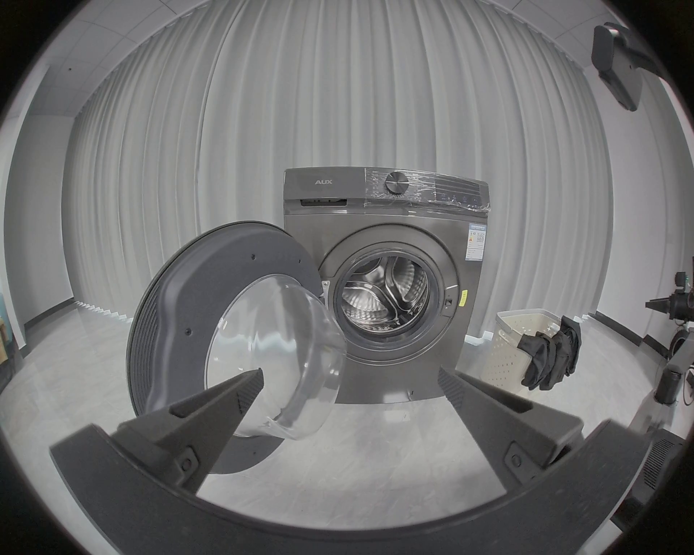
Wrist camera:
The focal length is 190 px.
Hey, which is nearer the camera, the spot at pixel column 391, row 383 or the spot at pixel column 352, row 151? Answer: the spot at pixel column 391, row 383
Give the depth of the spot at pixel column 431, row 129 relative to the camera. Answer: 745 millimeters
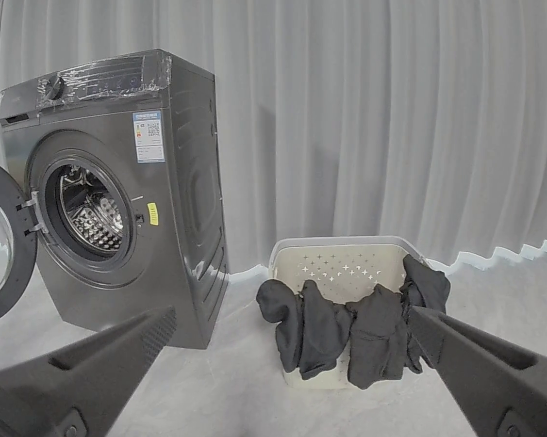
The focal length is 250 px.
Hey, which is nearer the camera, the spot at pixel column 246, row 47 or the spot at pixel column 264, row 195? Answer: the spot at pixel column 246, row 47
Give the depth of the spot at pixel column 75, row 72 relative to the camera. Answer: 442 millimeters
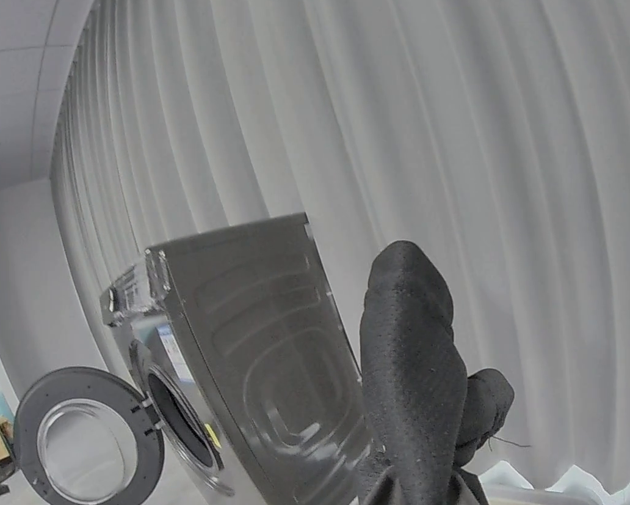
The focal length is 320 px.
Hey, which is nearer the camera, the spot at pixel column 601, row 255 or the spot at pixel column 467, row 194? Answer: the spot at pixel column 601, row 255
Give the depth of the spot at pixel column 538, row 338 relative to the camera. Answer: 490 millimeters
